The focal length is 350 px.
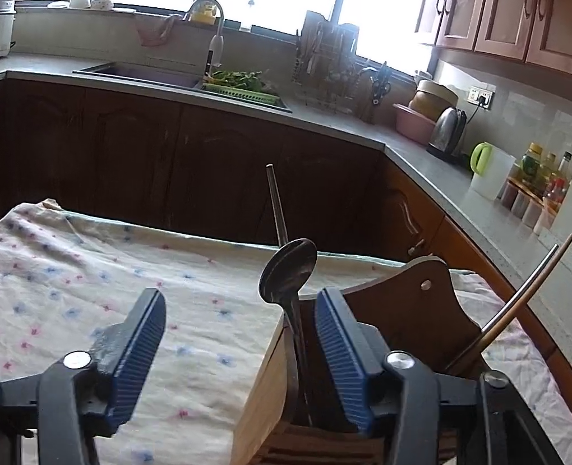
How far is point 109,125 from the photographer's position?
1.02 m

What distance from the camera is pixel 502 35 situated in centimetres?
90.3

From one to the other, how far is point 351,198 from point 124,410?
1252 millimetres

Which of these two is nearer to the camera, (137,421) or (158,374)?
(137,421)

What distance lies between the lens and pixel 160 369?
0.875 feet

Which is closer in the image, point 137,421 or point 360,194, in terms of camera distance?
point 137,421

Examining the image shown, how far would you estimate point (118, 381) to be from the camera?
2.71 inches

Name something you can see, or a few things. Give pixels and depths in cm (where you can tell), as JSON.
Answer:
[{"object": "sink", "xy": [142, 74]}, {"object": "wooden utensil holder", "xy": [288, 450], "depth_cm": 15.2}, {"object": "flowered cloth", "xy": [58, 315], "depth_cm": 26.7}, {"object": "thin metal rod", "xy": [277, 206]}, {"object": "metal spoon", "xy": [289, 273], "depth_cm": 15.4}]

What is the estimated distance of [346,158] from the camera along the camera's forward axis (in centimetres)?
119.3

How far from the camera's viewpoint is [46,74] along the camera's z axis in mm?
876

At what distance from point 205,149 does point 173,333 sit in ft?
2.99

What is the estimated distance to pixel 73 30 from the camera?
1.24 meters

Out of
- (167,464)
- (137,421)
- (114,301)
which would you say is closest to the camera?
(167,464)

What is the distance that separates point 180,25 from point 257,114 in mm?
710

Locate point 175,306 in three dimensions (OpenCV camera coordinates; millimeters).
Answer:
(-111, 77, 336)

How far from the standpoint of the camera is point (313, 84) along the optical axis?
141.0 cm

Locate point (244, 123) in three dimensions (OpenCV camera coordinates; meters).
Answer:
(-0.133, -0.355, 1.089)

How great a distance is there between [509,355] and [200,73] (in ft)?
5.10
